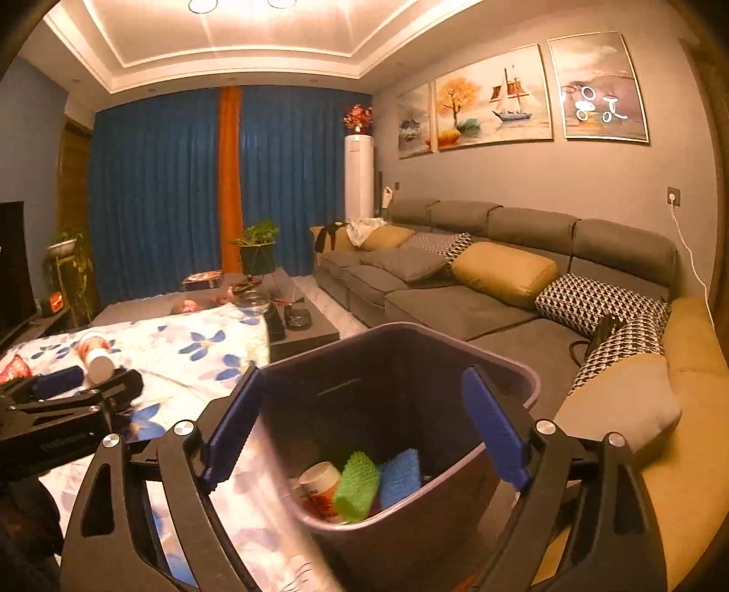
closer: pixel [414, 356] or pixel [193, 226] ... pixel [414, 356]
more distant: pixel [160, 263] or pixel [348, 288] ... pixel [160, 263]
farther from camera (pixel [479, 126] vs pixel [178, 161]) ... pixel [178, 161]
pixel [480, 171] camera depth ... 6.5 feet
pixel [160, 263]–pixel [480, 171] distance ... 11.2 feet
